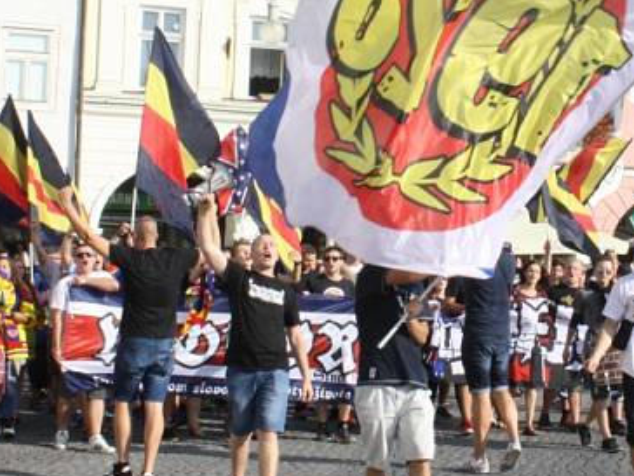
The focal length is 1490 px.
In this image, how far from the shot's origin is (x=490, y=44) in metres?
8.30

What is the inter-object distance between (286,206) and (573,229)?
9774 mm

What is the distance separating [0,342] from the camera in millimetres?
13479

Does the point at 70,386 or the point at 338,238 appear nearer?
the point at 338,238

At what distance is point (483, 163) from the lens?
26.7ft

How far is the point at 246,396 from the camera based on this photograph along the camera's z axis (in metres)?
9.54

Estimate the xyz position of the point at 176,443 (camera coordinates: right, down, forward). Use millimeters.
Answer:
(-1223, 1801, 13322)

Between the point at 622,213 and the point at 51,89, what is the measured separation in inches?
504

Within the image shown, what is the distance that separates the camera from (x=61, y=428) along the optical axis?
13.1 metres

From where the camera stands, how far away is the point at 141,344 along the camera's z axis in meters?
10.5

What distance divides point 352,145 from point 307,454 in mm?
5087

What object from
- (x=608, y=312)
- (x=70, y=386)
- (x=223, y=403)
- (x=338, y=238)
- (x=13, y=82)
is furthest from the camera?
(x=13, y=82)

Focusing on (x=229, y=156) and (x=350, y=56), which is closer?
(x=350, y=56)

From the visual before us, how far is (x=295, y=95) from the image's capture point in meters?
8.50

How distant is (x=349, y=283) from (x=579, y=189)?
17.4ft

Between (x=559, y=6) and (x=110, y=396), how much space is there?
23.4 ft

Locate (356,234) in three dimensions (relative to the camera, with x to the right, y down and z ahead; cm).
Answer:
(21, -2, 804)

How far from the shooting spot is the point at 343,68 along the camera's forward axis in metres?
8.43

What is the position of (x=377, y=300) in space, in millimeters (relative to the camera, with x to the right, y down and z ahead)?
(346, 360, 8563)

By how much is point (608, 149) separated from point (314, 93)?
11281mm

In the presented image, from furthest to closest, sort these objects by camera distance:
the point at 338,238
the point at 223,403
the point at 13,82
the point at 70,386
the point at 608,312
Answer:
the point at 13,82 → the point at 223,403 → the point at 70,386 → the point at 608,312 → the point at 338,238

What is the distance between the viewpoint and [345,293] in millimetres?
14183

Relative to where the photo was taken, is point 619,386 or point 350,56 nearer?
point 350,56
